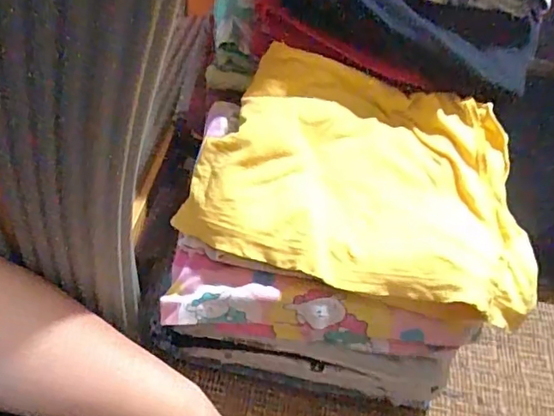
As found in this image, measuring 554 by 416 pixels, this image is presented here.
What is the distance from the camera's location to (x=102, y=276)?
33.6cm

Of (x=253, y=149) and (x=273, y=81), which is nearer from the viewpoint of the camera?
(x=253, y=149)

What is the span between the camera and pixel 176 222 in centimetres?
39.6

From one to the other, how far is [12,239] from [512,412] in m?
0.484

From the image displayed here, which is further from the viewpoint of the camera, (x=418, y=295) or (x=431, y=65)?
(x=431, y=65)

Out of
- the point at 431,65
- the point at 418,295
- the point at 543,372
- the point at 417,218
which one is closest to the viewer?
the point at 418,295

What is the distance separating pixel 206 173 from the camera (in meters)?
0.396

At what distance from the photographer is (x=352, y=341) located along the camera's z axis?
0.401m

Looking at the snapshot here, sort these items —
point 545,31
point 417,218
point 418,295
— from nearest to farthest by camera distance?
point 418,295 → point 417,218 → point 545,31

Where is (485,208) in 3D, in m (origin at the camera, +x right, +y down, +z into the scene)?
(0.160, 0.000, 0.411)

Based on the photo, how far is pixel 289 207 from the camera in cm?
39.6

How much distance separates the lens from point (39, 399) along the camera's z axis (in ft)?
1.023

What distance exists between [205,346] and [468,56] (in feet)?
1.073

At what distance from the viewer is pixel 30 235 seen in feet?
1.039

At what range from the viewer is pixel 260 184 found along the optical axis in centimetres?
39.7

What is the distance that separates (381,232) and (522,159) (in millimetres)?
367

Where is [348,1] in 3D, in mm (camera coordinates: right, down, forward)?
(56, -165, 426)

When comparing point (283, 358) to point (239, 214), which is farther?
point (283, 358)

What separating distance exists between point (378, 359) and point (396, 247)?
0.096 metres

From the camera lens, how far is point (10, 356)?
30.1 cm

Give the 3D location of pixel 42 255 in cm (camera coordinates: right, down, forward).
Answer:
(-15.5, 3.1, 33.1)

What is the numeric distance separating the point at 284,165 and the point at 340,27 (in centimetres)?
12.8

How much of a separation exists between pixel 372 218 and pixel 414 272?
5.6cm
